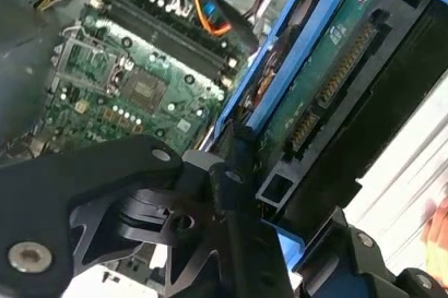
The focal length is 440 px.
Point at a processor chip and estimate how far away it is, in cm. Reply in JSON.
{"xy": [142, 88], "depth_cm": 48.0}
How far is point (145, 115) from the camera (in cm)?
49.6
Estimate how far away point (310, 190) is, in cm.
12.7
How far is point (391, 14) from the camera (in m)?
0.105
